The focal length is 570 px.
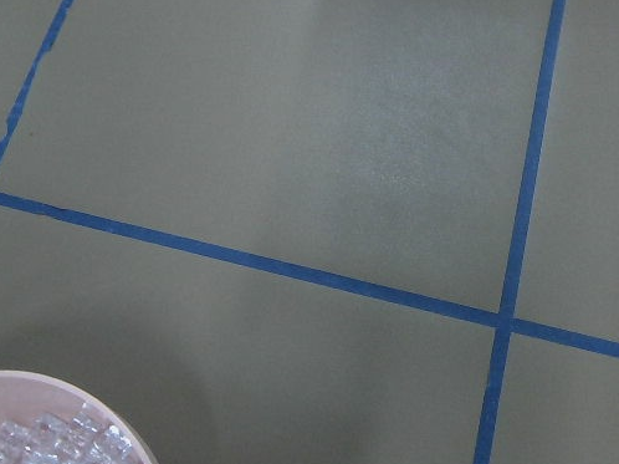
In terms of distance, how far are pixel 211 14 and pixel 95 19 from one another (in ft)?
0.329

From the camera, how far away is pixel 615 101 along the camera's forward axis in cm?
43.9

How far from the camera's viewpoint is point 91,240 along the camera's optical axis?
42.5cm

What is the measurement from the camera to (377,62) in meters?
0.458

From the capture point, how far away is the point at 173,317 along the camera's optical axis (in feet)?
1.330

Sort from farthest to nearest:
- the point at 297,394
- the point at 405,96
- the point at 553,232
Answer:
the point at 405,96 > the point at 553,232 > the point at 297,394

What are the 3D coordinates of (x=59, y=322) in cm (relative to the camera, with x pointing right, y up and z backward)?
(-18.0, -6.5, -40.8)

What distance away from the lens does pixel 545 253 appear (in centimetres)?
40.8

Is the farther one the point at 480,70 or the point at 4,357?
the point at 480,70

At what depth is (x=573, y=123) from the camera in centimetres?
43.5

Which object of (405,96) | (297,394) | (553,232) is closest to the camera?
(297,394)

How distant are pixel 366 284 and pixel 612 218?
18.1 centimetres

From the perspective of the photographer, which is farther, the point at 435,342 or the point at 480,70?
the point at 480,70

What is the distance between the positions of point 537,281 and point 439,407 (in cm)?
11.1

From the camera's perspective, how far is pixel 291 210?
42.5 centimetres

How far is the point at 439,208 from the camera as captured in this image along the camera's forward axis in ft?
1.380

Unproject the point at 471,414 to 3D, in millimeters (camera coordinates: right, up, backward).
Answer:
(106, -119, -379)

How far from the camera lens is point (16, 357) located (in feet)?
1.318

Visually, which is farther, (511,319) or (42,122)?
(42,122)

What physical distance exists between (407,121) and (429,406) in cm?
20.8

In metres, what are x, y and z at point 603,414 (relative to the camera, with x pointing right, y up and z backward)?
(0.189, -0.118, -0.376)

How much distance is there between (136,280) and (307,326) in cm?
12.9
